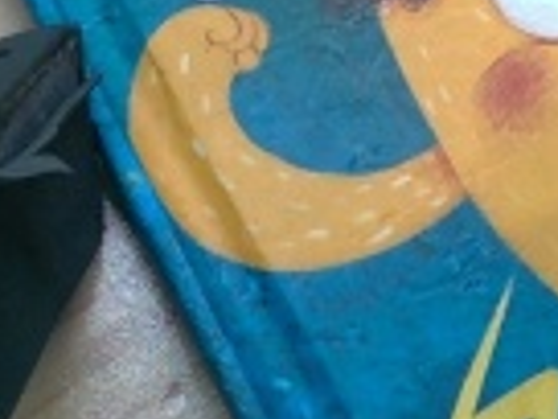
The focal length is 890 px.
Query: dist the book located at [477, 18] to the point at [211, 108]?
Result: 39 millimetres
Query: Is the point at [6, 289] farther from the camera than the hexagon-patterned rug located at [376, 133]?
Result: hexagon-patterned rug not found
